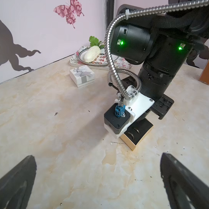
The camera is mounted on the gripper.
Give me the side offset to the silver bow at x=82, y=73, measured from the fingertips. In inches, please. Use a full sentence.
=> In the left-right direction, the silver bow at x=82, y=73 is displaced from the claw by 2.1in to the left.
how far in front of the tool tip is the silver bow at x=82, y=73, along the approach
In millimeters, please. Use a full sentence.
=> The axial distance from the jaws to the silver bow at x=82, y=73 is 388mm.
